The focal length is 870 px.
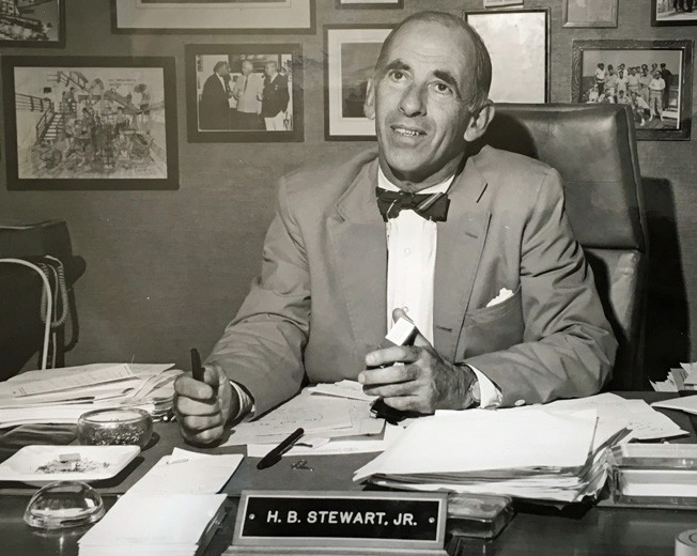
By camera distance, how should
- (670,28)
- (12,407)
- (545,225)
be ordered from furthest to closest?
(670,28), (545,225), (12,407)

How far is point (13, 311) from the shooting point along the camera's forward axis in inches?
95.2

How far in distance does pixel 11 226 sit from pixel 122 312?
0.40 m

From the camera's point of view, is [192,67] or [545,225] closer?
[545,225]

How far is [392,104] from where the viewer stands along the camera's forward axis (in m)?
1.64

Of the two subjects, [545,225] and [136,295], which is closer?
[545,225]

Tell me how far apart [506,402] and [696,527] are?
0.51m

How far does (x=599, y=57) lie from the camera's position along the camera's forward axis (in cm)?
237

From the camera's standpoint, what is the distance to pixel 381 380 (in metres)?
1.19

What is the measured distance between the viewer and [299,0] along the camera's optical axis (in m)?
2.44

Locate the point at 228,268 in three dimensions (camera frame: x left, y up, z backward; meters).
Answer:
(0.36, 0.03, -2.61)

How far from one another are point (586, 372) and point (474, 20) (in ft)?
4.33

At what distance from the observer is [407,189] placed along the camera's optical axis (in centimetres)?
173

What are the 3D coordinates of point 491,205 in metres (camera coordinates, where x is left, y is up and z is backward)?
(-0.27, 0.14, -1.64)

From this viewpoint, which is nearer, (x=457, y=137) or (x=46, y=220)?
(x=457, y=137)

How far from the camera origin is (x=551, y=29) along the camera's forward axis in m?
2.38

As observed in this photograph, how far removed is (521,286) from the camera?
1641mm

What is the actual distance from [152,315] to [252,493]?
1.89 metres

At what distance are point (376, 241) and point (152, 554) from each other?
922 mm

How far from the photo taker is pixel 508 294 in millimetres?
1639

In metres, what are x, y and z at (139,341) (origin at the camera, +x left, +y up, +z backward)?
(0.63, -0.19, -2.67)

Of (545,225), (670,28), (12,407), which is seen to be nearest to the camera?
(12,407)

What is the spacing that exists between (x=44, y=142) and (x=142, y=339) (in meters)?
0.65
